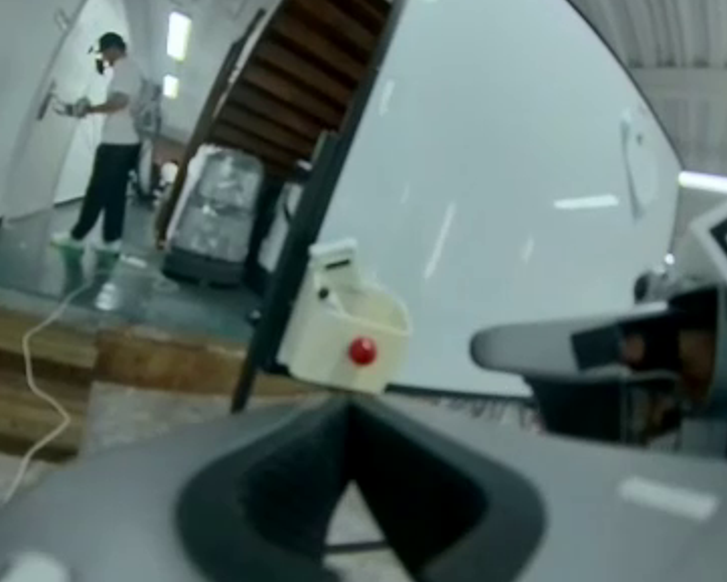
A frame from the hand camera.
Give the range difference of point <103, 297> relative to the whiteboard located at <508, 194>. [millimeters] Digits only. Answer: 855
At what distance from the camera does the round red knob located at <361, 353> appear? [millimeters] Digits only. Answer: 312
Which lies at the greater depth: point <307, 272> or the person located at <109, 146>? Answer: person located at <109, 146>
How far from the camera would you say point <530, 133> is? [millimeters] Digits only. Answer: 462
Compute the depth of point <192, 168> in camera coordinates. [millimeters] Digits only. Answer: 2025
